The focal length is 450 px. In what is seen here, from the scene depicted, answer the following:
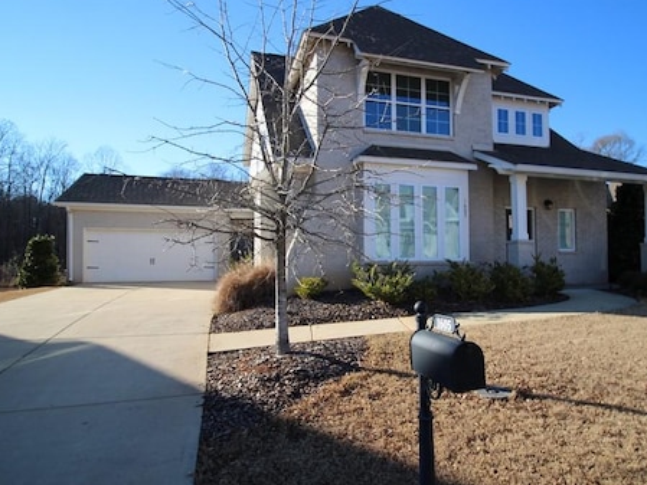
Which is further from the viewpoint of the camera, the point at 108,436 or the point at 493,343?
the point at 493,343

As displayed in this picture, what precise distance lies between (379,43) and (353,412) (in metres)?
11.0

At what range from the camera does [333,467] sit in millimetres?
3477

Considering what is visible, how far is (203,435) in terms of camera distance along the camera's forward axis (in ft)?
14.1

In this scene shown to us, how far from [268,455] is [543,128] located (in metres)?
15.8

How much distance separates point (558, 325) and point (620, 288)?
22.9 feet

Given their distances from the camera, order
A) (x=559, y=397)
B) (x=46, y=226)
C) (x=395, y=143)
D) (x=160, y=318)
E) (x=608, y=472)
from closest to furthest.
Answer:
(x=608, y=472) → (x=559, y=397) → (x=160, y=318) → (x=395, y=143) → (x=46, y=226)

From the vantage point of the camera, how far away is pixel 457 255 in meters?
12.4

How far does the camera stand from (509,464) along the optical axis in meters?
3.36

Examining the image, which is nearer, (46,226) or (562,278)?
(562,278)

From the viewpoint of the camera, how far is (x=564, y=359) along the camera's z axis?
5.85m

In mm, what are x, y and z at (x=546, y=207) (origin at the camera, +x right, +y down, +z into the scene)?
(7385, -1133, 14478)

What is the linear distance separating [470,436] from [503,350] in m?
2.87

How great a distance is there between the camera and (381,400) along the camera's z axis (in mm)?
4732

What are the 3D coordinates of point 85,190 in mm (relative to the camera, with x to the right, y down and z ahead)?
(-10833, -2341, 21251)

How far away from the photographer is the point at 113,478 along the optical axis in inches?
140

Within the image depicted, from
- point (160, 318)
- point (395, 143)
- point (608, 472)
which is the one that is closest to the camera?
point (608, 472)

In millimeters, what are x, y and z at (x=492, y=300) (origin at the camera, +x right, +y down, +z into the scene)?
(4236, 1448, 10959)

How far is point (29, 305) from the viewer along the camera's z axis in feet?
39.7

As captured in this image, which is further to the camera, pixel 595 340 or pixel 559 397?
pixel 595 340

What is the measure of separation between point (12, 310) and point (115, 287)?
21.0 ft

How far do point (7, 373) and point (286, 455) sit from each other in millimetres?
4743

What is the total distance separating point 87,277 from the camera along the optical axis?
65.0 feet
